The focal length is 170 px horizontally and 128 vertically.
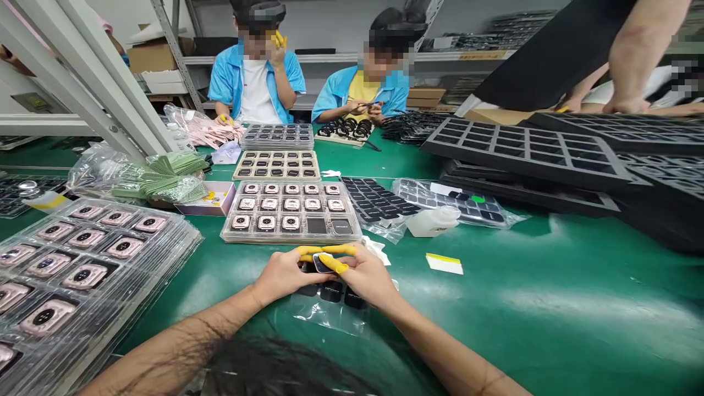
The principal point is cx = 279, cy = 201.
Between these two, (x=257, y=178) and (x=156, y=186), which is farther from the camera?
(x=257, y=178)

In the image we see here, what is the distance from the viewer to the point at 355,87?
2.925 feet

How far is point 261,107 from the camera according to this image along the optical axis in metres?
1.03

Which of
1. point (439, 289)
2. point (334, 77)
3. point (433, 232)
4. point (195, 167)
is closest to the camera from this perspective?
point (439, 289)

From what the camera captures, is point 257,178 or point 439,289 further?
point 257,178

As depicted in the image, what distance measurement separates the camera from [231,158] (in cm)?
66.8

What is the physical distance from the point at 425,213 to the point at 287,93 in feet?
3.43

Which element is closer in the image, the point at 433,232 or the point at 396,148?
the point at 433,232

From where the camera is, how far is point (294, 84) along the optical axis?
0.96 metres

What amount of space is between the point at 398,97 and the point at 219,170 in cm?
105.6

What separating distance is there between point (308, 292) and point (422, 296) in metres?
0.21

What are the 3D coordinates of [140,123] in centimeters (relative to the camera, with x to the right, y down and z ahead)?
(-38.3, -28.4, 48.2)

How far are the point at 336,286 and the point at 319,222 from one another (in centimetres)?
16.5

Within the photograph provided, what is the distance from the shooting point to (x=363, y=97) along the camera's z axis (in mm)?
925

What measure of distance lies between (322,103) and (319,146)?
0.48m

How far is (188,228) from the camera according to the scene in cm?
36.1

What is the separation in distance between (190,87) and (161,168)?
1.84 meters

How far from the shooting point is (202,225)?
0.46 meters

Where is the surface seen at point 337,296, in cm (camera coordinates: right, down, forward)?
(10.8, 23.2, 32.2)

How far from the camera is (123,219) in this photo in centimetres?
32.1

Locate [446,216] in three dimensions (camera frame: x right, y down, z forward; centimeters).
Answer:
(34.4, 4.0, 35.9)

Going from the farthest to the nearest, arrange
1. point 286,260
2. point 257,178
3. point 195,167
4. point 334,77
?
1. point 334,77
2. point 257,178
3. point 195,167
4. point 286,260

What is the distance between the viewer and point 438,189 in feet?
1.65
